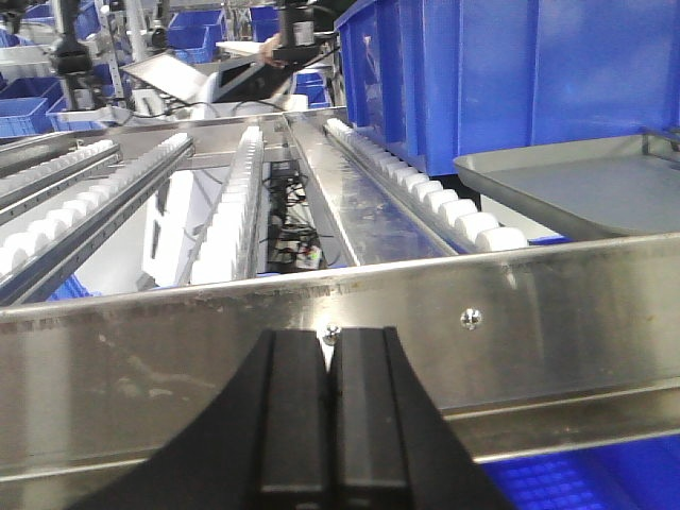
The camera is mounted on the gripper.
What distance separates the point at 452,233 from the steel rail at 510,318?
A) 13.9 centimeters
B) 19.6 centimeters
A) 13.9 centimeters
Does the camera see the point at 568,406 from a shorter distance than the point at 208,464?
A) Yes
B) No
B) No
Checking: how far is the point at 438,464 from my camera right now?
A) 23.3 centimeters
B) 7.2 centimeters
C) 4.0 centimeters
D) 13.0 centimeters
B) 7.2 centimeters
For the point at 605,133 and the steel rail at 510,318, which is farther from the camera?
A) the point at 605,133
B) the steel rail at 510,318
A) the point at 605,133
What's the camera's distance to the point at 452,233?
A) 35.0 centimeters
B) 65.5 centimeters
A) 35.0 centimeters
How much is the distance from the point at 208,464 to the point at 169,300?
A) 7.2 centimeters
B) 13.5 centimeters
B) 13.5 centimeters
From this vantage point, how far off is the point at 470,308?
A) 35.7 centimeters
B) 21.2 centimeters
B) 21.2 centimeters
